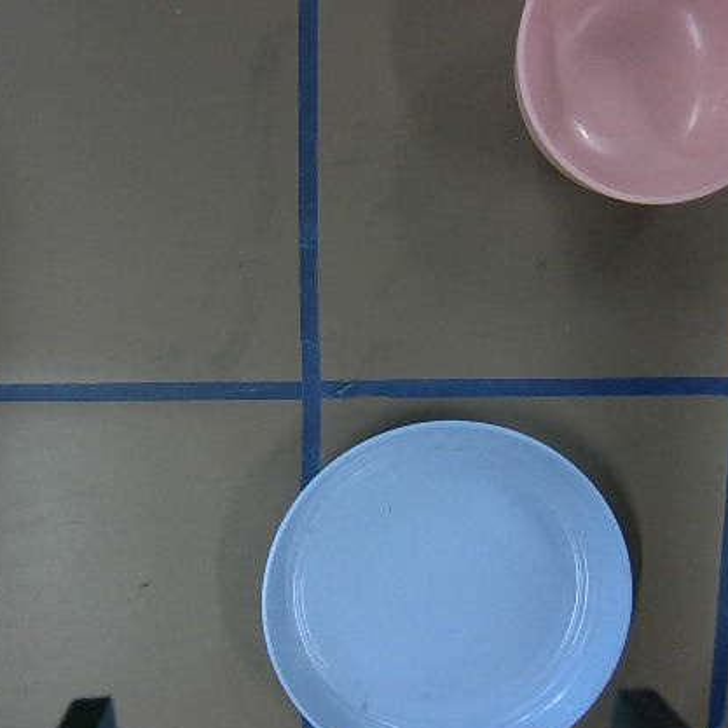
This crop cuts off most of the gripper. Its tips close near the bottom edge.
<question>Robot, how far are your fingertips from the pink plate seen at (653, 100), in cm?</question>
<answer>That's about 37.9 centimeters.</answer>
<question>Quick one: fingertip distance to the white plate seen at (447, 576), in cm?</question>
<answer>About 30.7 centimeters from the white plate seen at (447, 576).</answer>
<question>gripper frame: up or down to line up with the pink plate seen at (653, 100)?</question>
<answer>In the gripper frame, the vertical direction toward the pink plate seen at (653, 100) is up.</answer>
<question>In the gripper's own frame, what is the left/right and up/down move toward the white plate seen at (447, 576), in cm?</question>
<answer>To center the white plate seen at (447, 576) on the tool axis, the gripper moves 7.1 centimeters to the right and 6.4 centimeters down.</answer>
